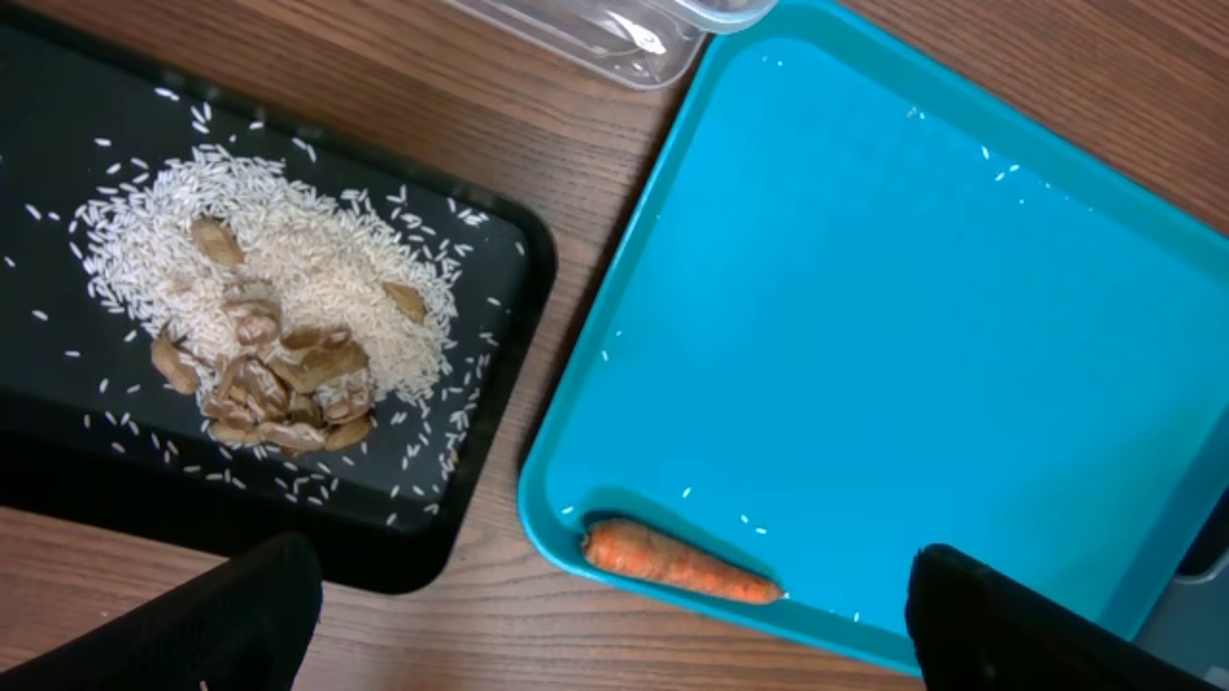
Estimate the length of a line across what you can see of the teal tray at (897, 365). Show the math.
Actual size: about 30.4 cm
Edges: (801, 639), (1033, 123)
Size in pixels = sqrt((1033 - 801)^2 + (639 - 123)^2) = 566 px
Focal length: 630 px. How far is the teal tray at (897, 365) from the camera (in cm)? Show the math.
Depth = focal length * actual size / size in pixels = 630 * 30.4 / 566 = 33.8 cm
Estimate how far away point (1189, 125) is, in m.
0.340
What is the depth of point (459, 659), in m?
0.342
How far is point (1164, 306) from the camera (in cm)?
36.3
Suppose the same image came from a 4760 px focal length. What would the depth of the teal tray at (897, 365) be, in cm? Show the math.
Depth = focal length * actual size / size in pixels = 4760 * 30.4 / 566 = 255.7 cm
